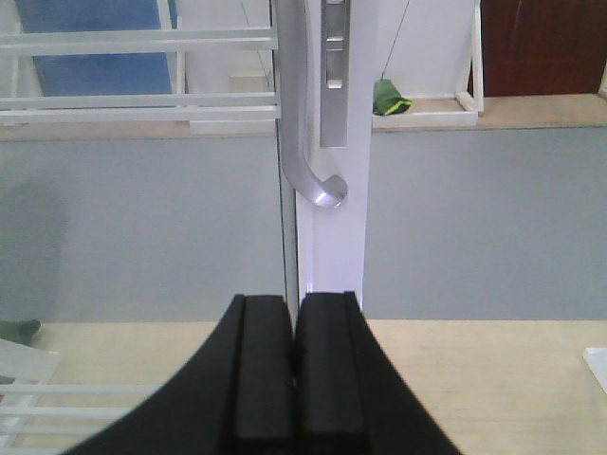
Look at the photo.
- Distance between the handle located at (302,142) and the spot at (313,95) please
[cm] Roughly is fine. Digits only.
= 5
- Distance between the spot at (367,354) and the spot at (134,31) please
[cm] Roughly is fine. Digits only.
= 44
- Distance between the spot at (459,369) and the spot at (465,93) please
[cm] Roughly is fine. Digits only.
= 222
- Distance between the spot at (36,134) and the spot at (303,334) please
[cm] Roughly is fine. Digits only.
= 52
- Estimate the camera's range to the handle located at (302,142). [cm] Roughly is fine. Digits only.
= 46
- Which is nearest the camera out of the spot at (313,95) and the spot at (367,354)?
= spot at (367,354)
